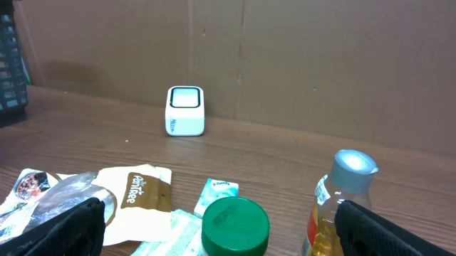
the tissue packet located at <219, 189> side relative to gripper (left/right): left
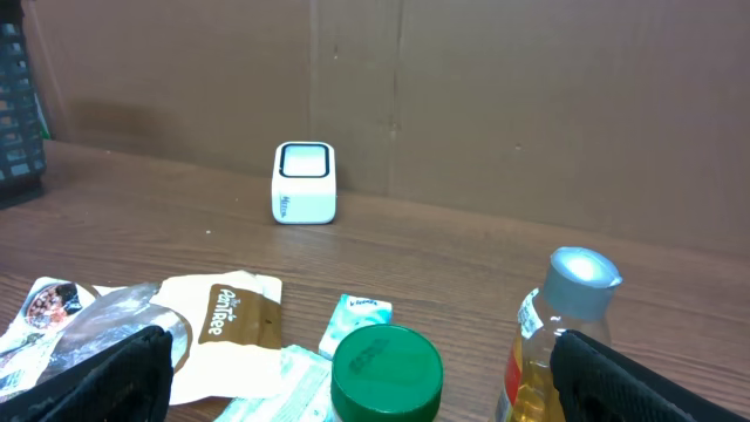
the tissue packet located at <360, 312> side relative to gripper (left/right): left
